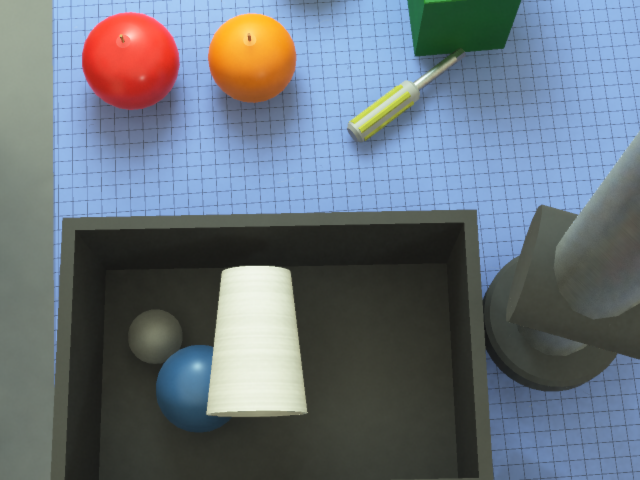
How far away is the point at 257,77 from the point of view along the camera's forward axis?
0.894m

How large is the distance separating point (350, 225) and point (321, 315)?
124mm

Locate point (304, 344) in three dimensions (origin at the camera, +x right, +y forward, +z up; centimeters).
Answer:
(-1.3, 88.8, -8.4)

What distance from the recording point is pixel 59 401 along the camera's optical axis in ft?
2.492

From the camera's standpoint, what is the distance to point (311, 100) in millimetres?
950

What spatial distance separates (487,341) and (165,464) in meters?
0.271

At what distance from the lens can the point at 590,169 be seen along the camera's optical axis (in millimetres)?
932

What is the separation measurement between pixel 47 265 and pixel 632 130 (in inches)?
42.14

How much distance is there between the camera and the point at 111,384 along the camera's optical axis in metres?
0.880

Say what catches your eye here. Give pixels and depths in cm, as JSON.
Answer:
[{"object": "screwdriver", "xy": [397, 101], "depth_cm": 92.6}, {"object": "ball", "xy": [188, 389], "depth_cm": 81.3}]

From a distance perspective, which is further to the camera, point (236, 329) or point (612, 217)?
point (236, 329)

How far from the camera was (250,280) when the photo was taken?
78.8 cm

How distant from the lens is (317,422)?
871 mm

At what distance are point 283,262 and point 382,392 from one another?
0.131 meters

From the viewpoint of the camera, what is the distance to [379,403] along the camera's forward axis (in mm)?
875

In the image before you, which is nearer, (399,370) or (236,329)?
(236,329)

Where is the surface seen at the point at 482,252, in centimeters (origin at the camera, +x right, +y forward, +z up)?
(13.5, 91.2, -1.0)

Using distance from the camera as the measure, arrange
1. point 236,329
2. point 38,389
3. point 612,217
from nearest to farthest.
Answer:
point 612,217
point 236,329
point 38,389
